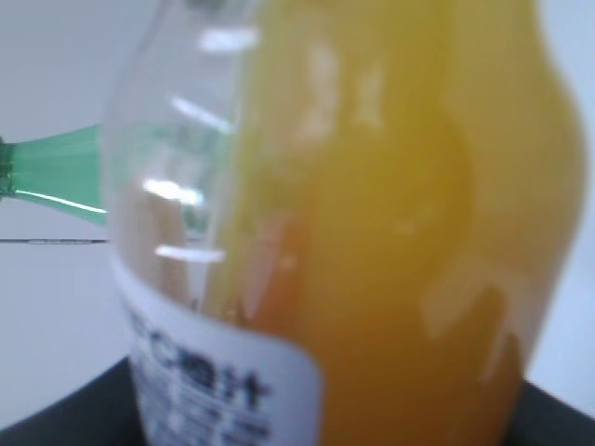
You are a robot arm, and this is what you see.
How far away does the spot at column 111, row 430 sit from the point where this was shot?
about 6.4 cm
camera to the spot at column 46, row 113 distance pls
about 35.2 cm
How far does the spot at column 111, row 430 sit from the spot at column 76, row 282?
about 35.3 cm
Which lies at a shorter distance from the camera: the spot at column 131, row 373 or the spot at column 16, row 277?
the spot at column 131, row 373
